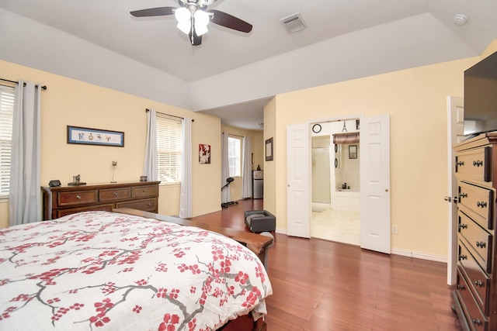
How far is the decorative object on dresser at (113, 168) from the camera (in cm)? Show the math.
Edges: (114, 160), (113, 183)
True size ≈ 38.9 cm
Apparent size = sqrt((114 - 113)^2 + (183 - 160)^2) = 23 px
Focal length ≈ 200 px
Depth = focal length * true size / apparent size = 200 * 38.9 / 23 = 338.3 cm
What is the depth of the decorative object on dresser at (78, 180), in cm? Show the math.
Edges: (67, 184), (86, 183)
True size ≈ 28.5 cm
Apparent size = sqrt((86 - 67)^2 + (184 - 183)^2) = 19 px
Depth = focal length * true size / apparent size = 200 * 28.5 / 19 = 300.0 cm
